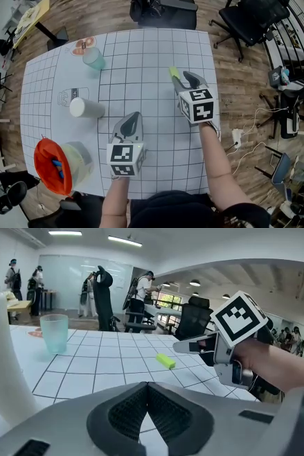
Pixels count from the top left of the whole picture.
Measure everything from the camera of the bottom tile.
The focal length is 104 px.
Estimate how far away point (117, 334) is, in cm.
46.7
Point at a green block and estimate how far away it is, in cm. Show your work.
Location: (165, 361)
Endpoints: (157, 353), (174, 368)
Size in pixels = sqrt((174 - 157)^2 + (368 - 353)^2) = 23 px
Real size ≈ 7.0 cm
Distance = focal length * real size / size in pixels = 104 * 7.0 / 23 = 31.7 cm
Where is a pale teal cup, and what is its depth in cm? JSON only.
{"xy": [54, 333], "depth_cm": 22.1}
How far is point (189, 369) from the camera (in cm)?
30.8
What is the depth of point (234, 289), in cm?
319.1
